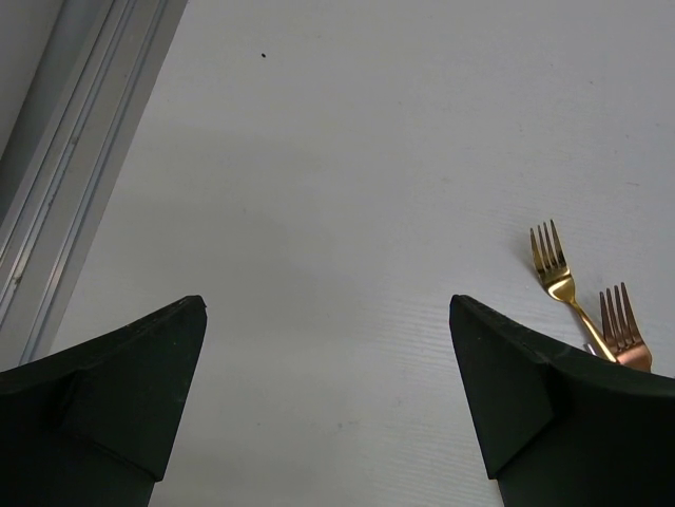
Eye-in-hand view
Question: How far does the camera sit from the coppery fork at x=622, y=333?
Answer: 11.0 inches.

Question: Depth estimate for the loose gold fork at x=556, y=277, please.
Answer: 11.4 inches.

Question: Measured from the camera, is point x=116, y=396 farther than point x=319, y=76? Reply YES or NO.
Answer: NO.

Question: Is point x=438, y=237 nearer the camera than point x=382, y=440, or is it the reverse?
Answer: Point x=382, y=440.

Question: Next: point x=203, y=415 or point x=57, y=233, which is closer to the camera?
Answer: Point x=203, y=415.

